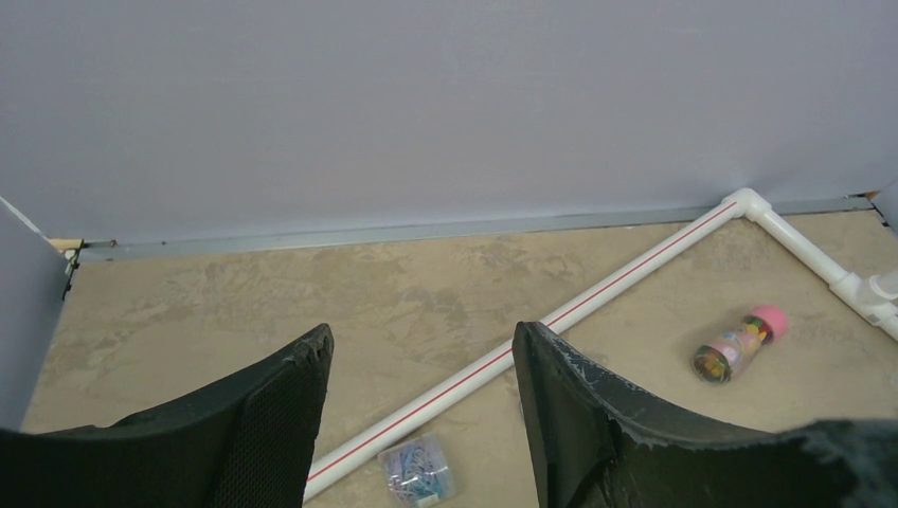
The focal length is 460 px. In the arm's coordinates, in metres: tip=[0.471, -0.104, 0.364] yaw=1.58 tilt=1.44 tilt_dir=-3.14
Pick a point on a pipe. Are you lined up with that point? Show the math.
Pipe: at (394, 428)
Going straight down, the gripper lands at: (417, 486)
Gap right in the image ~ -0.026 m
Gap up in the image ~ 0.054 m
Image right, in the arm's axes = (cos(yaw), sin(yaw)) = (cos(1.58), sin(1.58)) = (-0.009, 1.000)
Image up, in the arm's axes = (-sin(yaw), cos(yaw)) = (-1.000, -0.009)
Move = gap right * image right + gap up * image up = -0.026 * (-0.009, 1.000) + 0.054 * (-1.000, -0.009) = (-0.054, -0.026) m
Target = tip + move = (0.471, -0.104) + (-0.054, -0.026) = (0.417, -0.130) m
Distance to move = sqrt((-0.054)**2 + (-0.026)**2) = 0.060 m
Lined up (within 0.02 m)? 0.060 >= 0.02, so no
